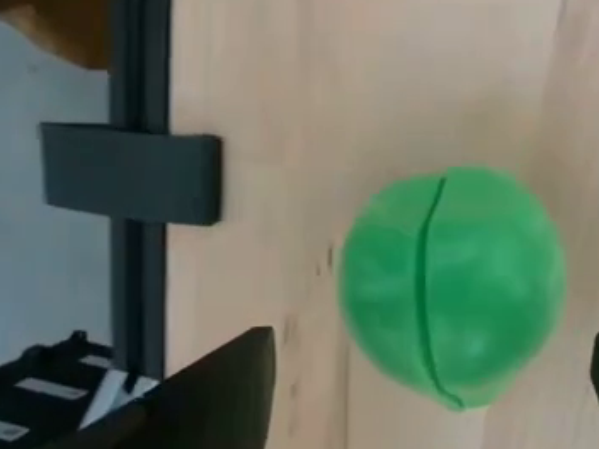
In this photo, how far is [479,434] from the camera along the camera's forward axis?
0.15 m

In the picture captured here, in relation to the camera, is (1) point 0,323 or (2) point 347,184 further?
(1) point 0,323

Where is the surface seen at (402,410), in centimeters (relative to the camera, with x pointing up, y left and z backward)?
(-5.5, -3.0, -15.7)

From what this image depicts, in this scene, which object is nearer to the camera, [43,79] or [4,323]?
[43,79]

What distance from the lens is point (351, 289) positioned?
0.11 metres

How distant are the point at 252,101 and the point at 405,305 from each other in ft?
0.27

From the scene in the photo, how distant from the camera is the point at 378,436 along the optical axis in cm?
16.1

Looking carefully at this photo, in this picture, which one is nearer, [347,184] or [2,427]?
[347,184]

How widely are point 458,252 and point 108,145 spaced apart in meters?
0.11

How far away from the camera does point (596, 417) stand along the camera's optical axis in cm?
13.5

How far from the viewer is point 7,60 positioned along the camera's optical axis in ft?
3.43

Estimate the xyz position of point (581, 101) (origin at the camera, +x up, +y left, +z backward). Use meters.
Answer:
(0.029, -0.067, -0.125)

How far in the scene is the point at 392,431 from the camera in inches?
6.26

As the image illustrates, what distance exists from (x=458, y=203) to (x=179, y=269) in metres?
0.10

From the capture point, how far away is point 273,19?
0.495 feet

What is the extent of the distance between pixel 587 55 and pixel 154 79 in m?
0.11

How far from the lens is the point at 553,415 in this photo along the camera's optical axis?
0.14m

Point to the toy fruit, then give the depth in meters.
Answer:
(455, 283), 0.096 meters
